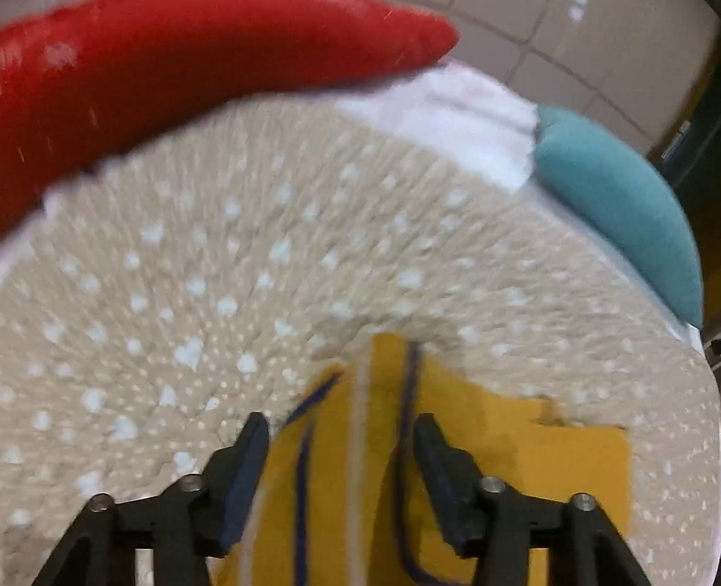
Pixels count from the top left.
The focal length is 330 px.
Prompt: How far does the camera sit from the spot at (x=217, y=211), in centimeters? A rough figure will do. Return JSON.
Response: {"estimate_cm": 21}

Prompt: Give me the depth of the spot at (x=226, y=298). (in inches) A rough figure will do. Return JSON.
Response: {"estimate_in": 7}

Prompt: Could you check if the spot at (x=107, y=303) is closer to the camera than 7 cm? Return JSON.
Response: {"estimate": false}

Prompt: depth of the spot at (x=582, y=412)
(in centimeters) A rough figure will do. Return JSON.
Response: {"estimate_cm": 20}

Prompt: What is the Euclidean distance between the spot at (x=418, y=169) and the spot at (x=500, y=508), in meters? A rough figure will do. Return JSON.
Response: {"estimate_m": 0.28}

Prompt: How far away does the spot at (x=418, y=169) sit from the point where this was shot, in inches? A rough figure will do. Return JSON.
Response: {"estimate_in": 11}

